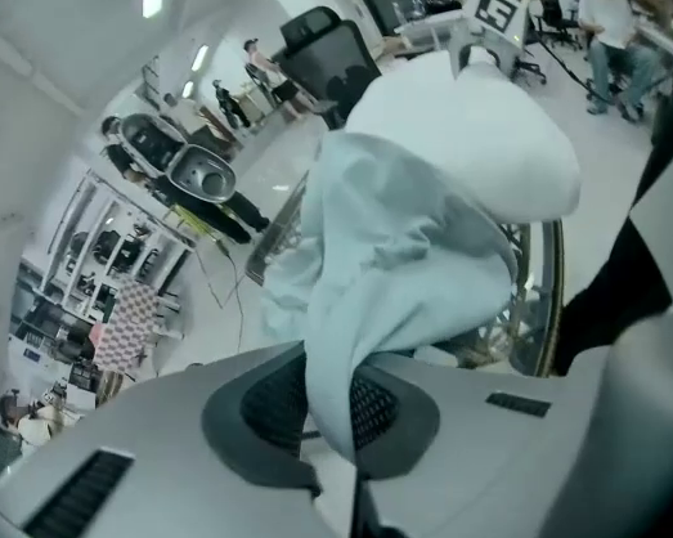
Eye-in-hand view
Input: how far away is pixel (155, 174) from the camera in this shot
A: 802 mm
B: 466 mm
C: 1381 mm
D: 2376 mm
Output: A
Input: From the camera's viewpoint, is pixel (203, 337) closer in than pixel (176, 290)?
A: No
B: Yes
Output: B
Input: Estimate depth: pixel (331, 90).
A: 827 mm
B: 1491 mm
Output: A
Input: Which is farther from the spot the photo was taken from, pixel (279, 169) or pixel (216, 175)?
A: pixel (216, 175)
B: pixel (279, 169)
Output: B
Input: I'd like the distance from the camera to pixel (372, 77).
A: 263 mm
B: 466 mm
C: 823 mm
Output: C
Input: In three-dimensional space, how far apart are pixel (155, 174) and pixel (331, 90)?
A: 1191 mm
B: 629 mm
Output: A
